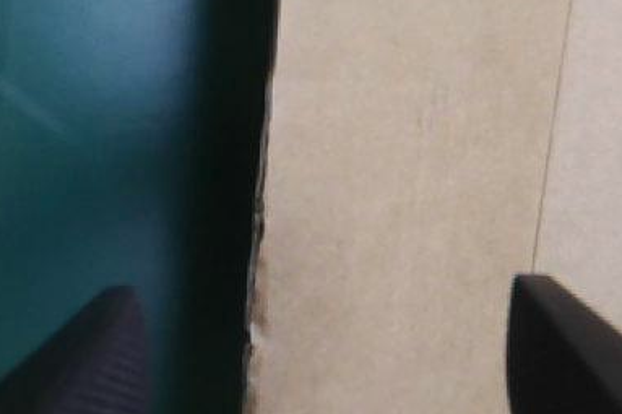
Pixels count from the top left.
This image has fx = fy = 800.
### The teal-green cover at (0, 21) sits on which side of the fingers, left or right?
Left, as far as I can tell.

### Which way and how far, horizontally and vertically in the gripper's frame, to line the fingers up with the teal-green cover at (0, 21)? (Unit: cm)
Go 6.9cm to the left and 3.2cm up.

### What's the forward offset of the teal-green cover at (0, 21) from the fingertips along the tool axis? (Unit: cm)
The teal-green cover at (0, 21): 6.9cm.

